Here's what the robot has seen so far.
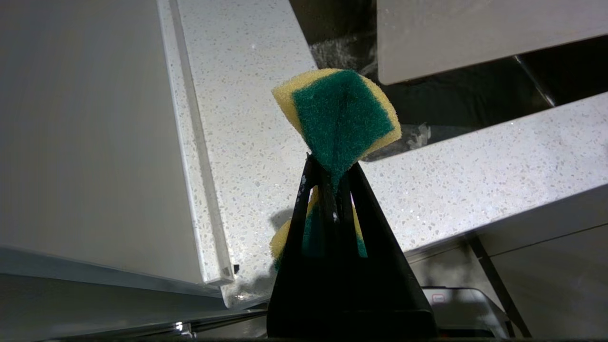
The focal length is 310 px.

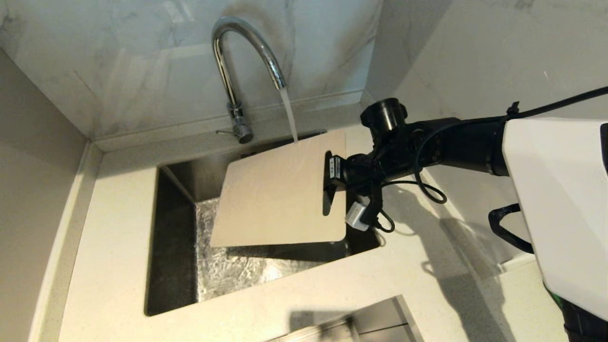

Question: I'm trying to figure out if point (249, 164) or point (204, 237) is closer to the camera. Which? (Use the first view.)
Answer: Point (204, 237).

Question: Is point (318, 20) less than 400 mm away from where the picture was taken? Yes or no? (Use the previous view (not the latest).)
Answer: No.

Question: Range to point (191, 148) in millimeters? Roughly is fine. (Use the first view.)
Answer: 268 mm.

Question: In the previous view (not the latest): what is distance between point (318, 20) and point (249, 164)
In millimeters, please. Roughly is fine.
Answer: 467 mm.

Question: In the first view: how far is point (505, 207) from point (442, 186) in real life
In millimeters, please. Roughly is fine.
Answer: 57 mm.

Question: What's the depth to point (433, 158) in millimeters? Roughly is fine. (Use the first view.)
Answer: 303 mm.

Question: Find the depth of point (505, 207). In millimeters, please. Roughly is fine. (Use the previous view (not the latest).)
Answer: 277 mm.

